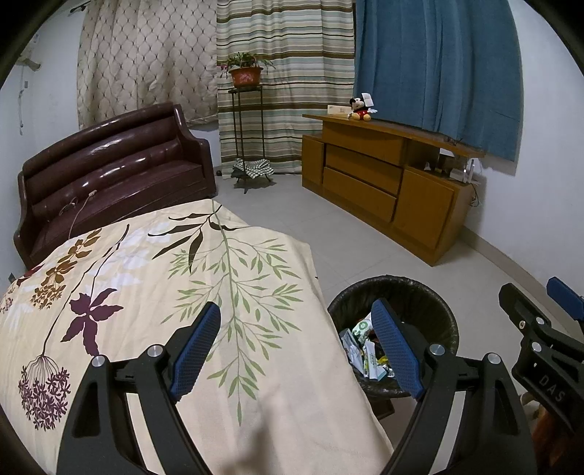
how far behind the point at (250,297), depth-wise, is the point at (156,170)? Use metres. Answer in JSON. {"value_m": 1.37}
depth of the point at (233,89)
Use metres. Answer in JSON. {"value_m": 1.68}
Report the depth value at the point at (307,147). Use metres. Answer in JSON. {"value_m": 1.74}
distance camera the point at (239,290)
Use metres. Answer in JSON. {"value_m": 0.27}
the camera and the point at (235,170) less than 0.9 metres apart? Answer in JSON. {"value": false}
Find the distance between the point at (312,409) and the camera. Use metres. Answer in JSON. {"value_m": 0.15}
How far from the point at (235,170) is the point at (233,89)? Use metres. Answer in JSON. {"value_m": 0.82}
